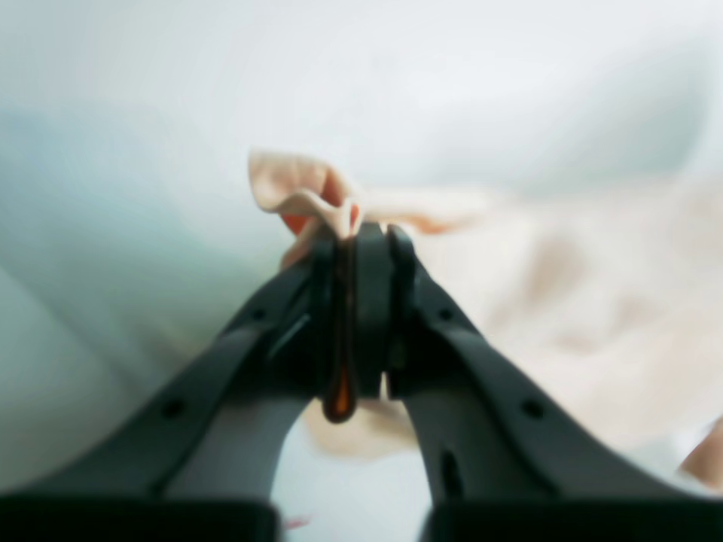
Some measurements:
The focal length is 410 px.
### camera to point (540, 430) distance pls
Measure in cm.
~6 centimetres

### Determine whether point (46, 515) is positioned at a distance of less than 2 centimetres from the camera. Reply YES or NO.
NO

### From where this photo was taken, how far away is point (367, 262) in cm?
~10 centimetres

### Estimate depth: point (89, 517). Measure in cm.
~4 centimetres

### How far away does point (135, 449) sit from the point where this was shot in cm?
~6 centimetres

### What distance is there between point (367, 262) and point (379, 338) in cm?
~2 centimetres

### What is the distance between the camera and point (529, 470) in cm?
~5 centimetres

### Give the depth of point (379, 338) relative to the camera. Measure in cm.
~10 centimetres

